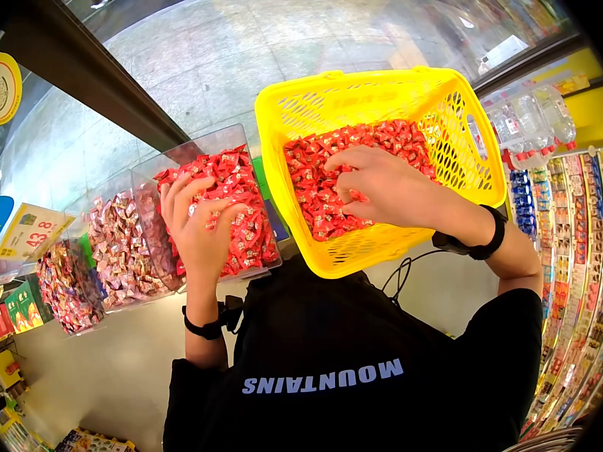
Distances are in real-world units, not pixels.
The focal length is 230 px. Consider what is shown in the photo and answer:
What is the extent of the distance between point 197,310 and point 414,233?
1.214 ft

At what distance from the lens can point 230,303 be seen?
37.5 cm

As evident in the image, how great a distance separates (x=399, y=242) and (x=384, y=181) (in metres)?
0.156

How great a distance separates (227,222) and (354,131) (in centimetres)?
39.2

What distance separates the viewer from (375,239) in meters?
0.398

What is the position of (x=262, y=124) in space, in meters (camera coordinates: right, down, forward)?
(-0.054, -0.144, 0.301)

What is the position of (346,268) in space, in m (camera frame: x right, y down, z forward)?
(0.066, 0.061, 0.329)

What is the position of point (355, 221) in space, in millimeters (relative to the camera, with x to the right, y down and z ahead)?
(117, -9, 490)

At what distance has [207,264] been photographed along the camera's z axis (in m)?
0.275

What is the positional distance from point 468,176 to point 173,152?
0.700 meters

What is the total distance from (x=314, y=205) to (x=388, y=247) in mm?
212

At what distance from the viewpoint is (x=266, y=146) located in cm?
30.6

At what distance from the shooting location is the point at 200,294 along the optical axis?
0.958 ft

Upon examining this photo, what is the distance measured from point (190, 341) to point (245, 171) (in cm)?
36.0

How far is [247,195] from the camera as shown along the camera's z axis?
1.512 ft

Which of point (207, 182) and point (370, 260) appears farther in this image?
point (370, 260)

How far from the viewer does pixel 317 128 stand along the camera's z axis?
501 millimetres

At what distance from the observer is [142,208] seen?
0.441 metres

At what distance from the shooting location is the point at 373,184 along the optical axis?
9.34 inches
